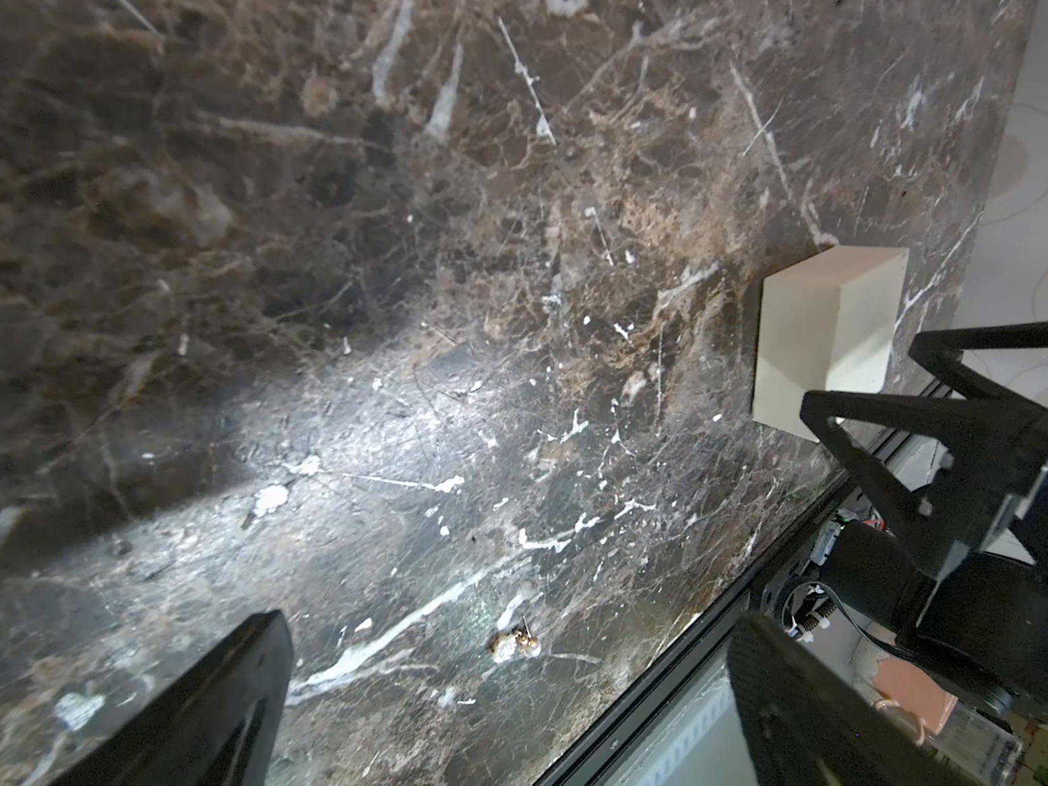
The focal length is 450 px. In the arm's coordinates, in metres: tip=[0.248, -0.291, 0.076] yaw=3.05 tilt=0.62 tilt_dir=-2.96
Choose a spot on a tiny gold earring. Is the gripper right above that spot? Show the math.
Tiny gold earring: at (517, 645)
Where the gripper would land: (392, 494)
Offset right in the image ≈ 0.050 m
Offset up in the image ≈ -0.088 m
Image right, in the arm's axes = (cos(yaw), sin(yaw)) = (cos(3.05), sin(3.05)) = (-0.996, 0.091)
Image up, in the arm's axes = (-sin(yaw), cos(yaw)) = (-0.091, -0.996)
Move = offset right · image right + offset up · image up = 0.050 · (-0.996, 0.091) + (-0.088) · (-0.091, -0.996) = (-0.042, 0.092) m
New position = tip + move = (0.248, -0.291) + (-0.042, 0.092) = (0.206, -0.199) m
Distance to move = √((-0.042)² + 0.092²) = 0.101 m
Lined up (within 0.02 m)? 0.101 ≥ 0.02, so no
